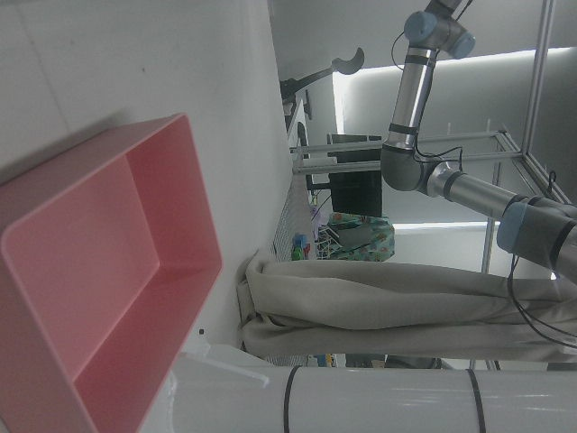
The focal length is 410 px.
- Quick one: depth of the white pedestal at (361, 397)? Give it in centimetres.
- The camera is 58.6 centimetres from the white pedestal at (361, 397).
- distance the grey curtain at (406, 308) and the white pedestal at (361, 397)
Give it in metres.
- Looks like 0.407 metres.
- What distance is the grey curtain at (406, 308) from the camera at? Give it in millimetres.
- Roughly 955 millimetres.
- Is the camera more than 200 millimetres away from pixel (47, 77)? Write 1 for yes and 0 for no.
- 1
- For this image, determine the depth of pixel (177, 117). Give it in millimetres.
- It's 509 millimetres away.
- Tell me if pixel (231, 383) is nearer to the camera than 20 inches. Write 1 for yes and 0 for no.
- 0
